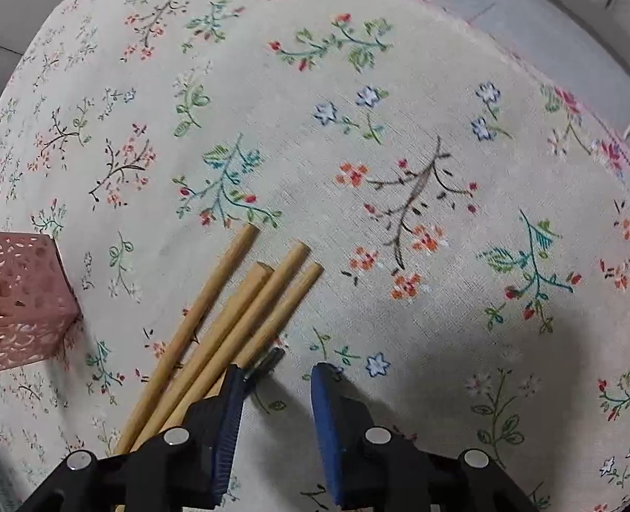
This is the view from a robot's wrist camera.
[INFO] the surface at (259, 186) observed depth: 130mm
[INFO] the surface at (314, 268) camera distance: 120mm
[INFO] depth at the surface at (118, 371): 148mm
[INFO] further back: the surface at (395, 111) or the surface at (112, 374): the surface at (112, 374)
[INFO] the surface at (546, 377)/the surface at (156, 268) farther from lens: the surface at (156, 268)
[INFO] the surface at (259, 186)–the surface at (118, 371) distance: 126mm
